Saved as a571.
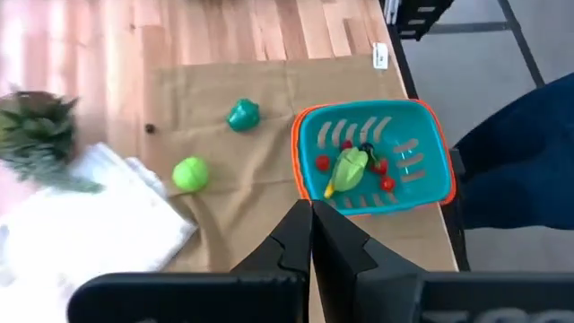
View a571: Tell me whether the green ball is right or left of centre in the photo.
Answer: left
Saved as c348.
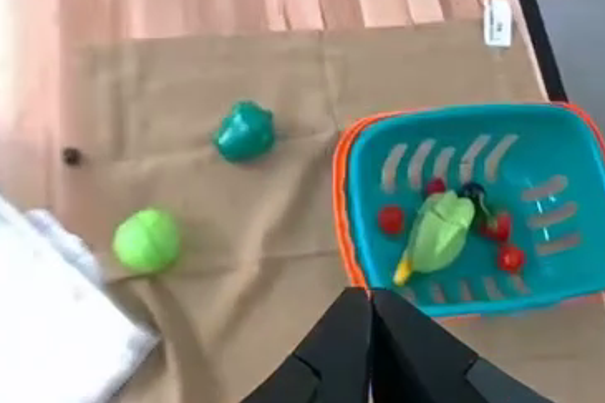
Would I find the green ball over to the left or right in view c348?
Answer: left
